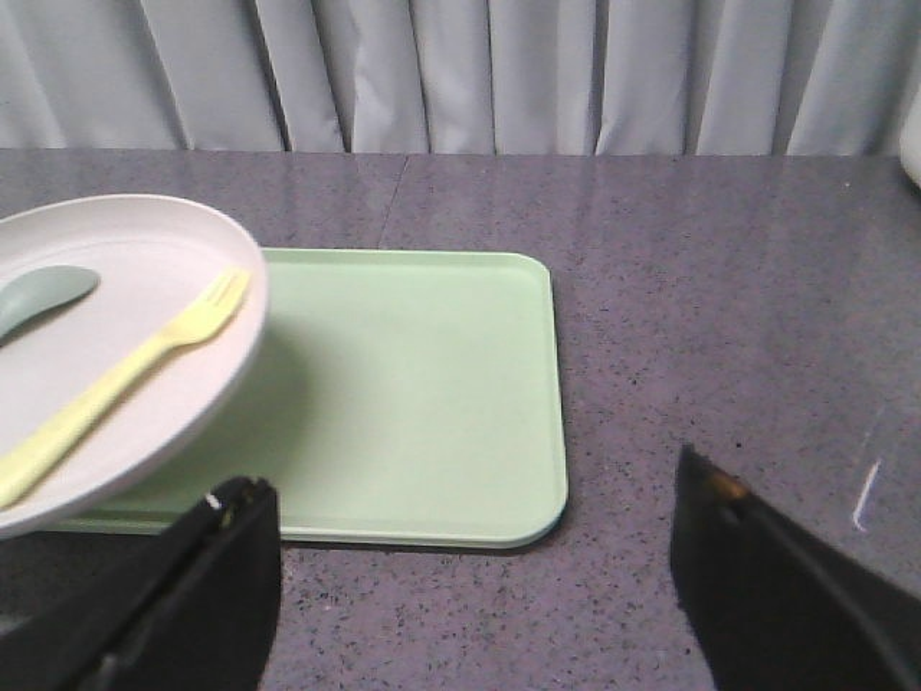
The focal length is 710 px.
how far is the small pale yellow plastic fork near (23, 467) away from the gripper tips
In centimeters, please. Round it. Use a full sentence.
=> The straight-line distance between the gripper tips and the small pale yellow plastic fork near (23, 467) is 28 cm.
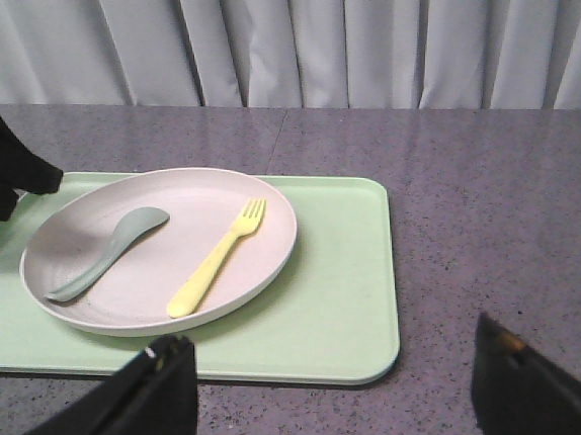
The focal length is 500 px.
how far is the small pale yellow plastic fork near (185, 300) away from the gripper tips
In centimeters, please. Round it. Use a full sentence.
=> The straight-line distance between the gripper tips and the small pale yellow plastic fork near (185, 300) is 30 cm.
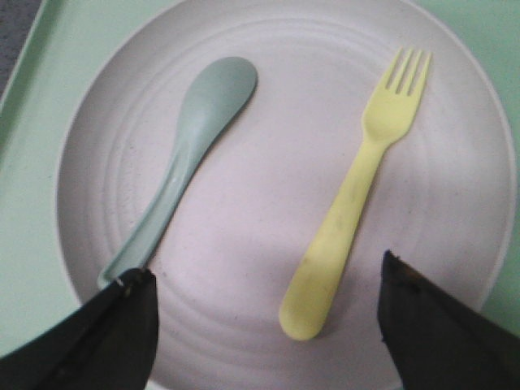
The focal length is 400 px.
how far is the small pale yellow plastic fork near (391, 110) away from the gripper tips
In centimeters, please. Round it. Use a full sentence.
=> The straight-line distance between the gripper tips and the small pale yellow plastic fork near (391, 110) is 14 cm.
